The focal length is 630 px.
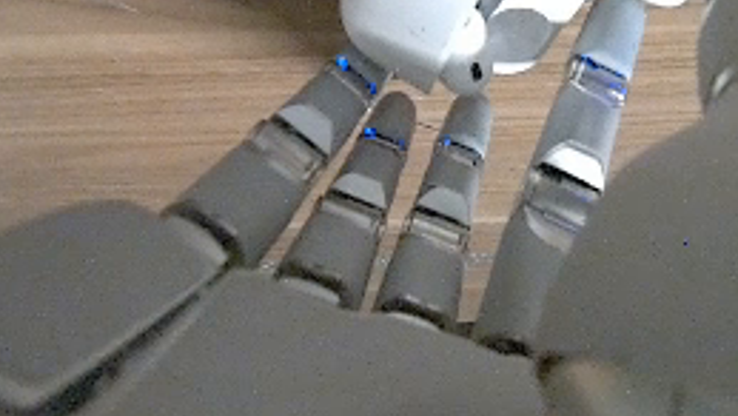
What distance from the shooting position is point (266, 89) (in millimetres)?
221

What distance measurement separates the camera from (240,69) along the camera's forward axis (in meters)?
0.21

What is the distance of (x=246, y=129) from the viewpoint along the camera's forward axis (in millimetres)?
249

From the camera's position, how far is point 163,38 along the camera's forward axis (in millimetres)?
194

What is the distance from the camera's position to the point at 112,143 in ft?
0.86

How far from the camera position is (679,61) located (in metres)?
0.19

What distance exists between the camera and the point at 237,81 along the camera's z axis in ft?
0.71
